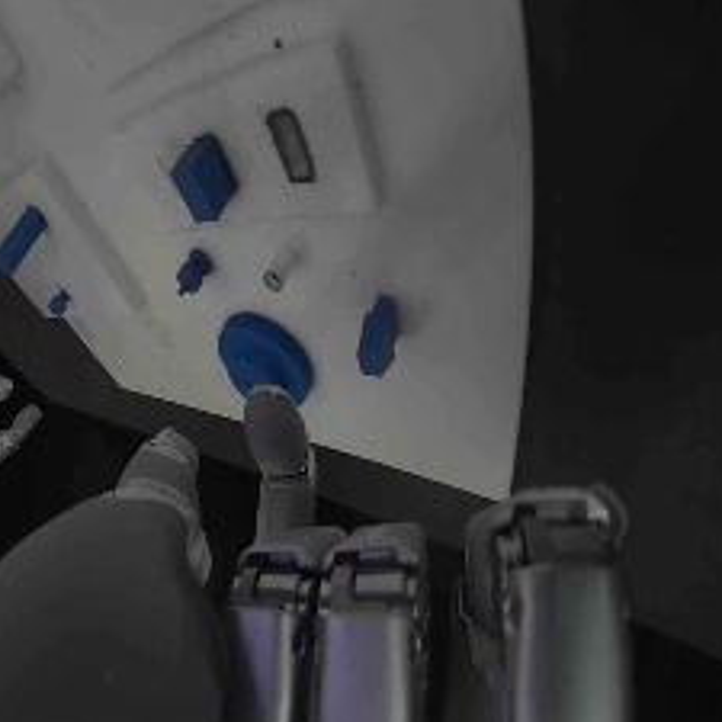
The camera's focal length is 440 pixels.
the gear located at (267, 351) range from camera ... 23 centimetres.
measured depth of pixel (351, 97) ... 13 centimetres.
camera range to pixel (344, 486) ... 34 centimetres.
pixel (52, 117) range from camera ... 17 centimetres.
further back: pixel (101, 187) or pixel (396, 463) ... Pixel (396, 463).
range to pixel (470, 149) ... 13 centimetres.
